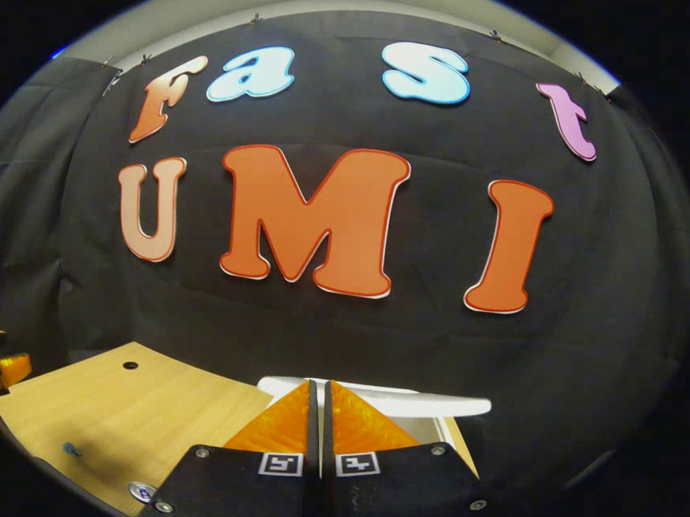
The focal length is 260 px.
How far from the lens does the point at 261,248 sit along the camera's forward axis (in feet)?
1.56

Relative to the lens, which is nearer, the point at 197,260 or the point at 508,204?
the point at 508,204

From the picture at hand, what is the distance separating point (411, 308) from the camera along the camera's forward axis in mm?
468

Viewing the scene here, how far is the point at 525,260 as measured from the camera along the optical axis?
0.42 meters

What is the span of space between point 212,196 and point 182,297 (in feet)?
0.98

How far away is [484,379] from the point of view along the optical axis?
1.558ft

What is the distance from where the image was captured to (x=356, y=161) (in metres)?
0.42

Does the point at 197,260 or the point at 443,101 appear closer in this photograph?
the point at 443,101

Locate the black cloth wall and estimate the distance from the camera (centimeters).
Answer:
[363, 331], 49.0 centimeters

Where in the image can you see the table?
[122,411]

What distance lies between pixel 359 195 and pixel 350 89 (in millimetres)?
255

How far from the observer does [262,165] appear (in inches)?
17.31

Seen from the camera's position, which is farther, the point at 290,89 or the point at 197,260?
the point at 197,260

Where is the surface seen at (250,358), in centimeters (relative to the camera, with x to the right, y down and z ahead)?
(-22.6, 27.6, 54.9)

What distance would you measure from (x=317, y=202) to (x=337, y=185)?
0.164 feet

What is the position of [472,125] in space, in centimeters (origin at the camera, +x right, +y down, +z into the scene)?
(25.5, -29.5, 39.4)

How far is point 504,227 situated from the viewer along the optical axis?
16.34 inches

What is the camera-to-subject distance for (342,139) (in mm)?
420

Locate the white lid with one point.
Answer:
(435, 406)

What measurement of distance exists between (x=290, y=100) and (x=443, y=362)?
691mm
